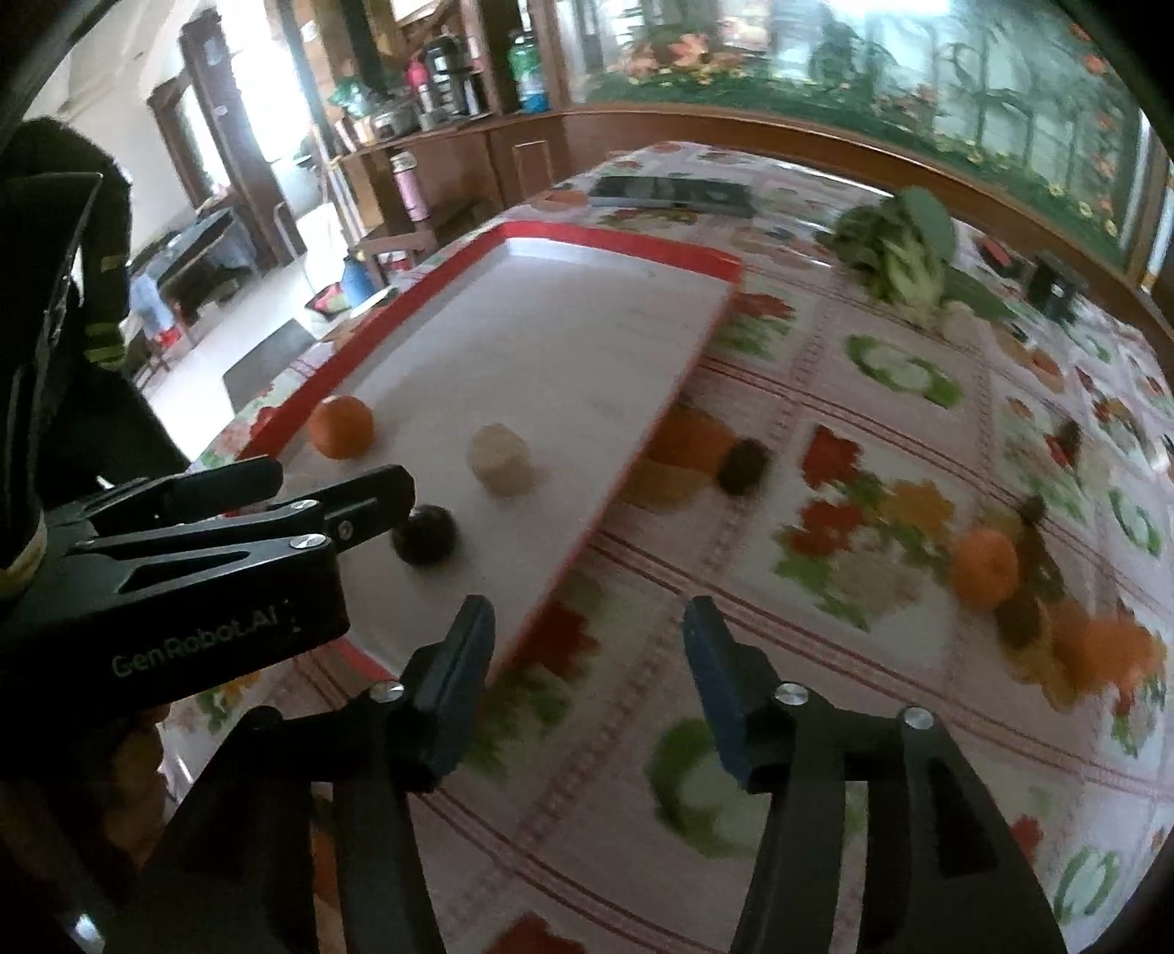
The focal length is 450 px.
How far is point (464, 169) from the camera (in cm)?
117.1
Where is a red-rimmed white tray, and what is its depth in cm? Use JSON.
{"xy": [610, 239], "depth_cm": 28.9}
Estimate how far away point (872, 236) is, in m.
0.259
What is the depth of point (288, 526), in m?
0.084
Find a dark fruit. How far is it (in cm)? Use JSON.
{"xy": [424, 536], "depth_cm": 17.2}
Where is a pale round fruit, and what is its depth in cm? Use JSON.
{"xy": [501, 459], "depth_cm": 17.8}
